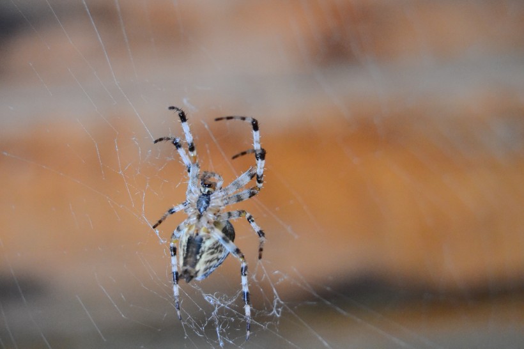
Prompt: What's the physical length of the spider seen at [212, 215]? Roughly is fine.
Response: roughly 3 cm

